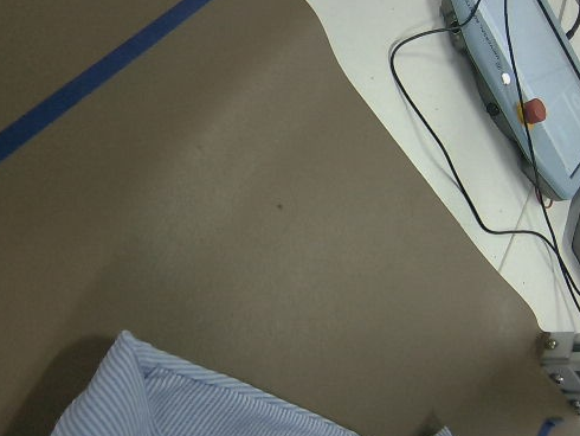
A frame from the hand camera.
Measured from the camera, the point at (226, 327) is 28.6 cm away.
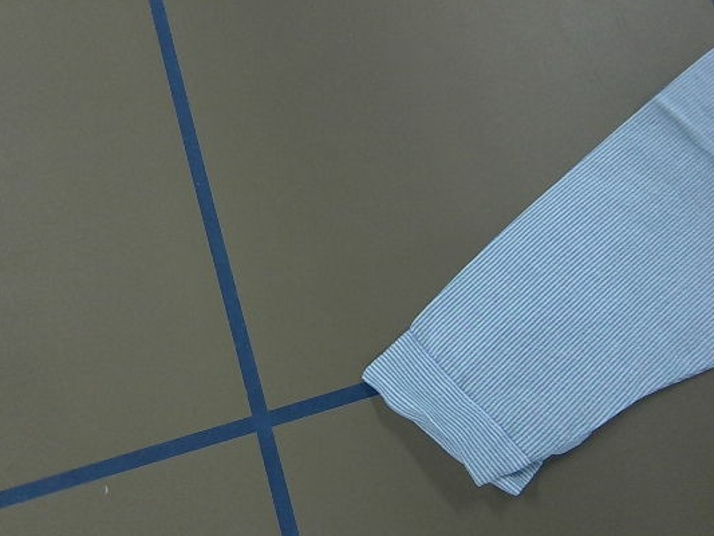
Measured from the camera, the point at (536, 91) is 44.2 cm away.
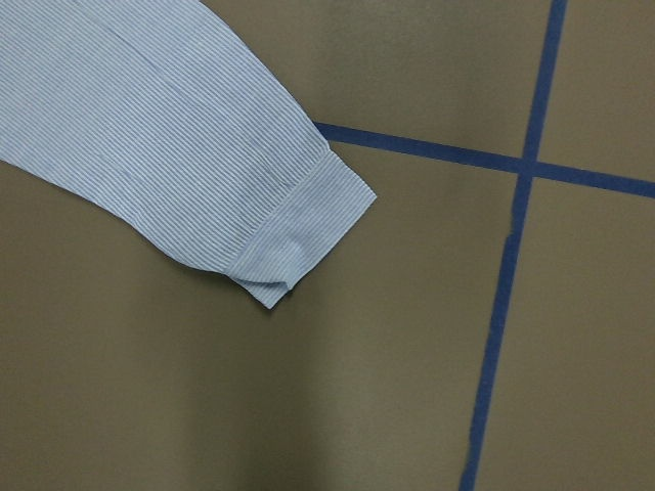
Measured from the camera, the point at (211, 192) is 30.6 cm away.
